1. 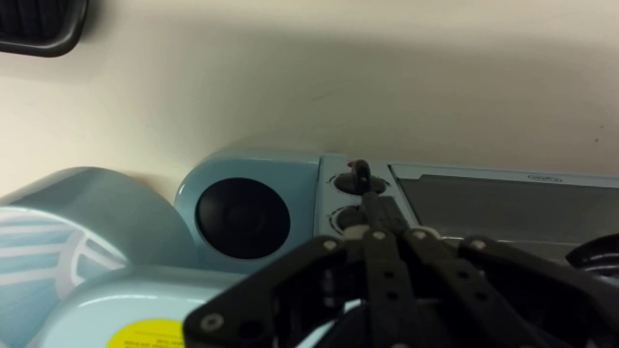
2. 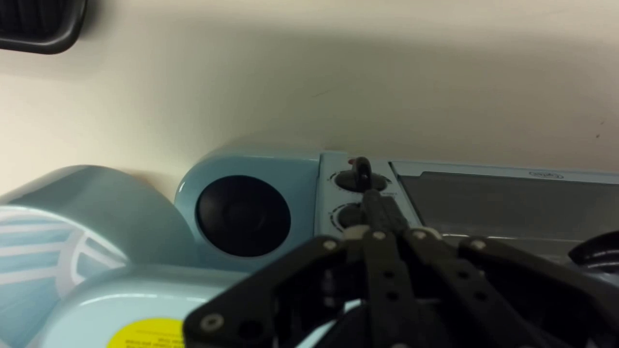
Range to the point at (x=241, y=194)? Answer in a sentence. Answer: The camera sees the point at (x=241, y=194) at a depth of 30.9 centimetres.
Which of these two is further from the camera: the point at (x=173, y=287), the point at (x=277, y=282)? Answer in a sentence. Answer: From the camera's viewpoint, the farther of the point at (x=173, y=287) and the point at (x=277, y=282) is the point at (x=173, y=287).
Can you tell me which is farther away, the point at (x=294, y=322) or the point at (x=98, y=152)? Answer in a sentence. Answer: Between the point at (x=294, y=322) and the point at (x=98, y=152), the greater distance from the camera belongs to the point at (x=98, y=152).
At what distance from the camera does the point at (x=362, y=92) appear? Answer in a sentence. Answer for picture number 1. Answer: The point at (x=362, y=92) lies at roughly 31.8 centimetres from the camera.
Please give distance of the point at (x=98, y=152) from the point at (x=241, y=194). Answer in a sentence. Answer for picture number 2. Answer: A straight line from the point at (x=98, y=152) to the point at (x=241, y=194) would be 16.1 centimetres long.
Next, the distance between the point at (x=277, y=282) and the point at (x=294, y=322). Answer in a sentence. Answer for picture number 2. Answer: distance from the point at (x=277, y=282) to the point at (x=294, y=322) is roughly 1.5 centimetres
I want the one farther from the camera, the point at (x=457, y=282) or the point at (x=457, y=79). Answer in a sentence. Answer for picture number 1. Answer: Comparing the point at (x=457, y=282) with the point at (x=457, y=79), the object at greater depth is the point at (x=457, y=79).
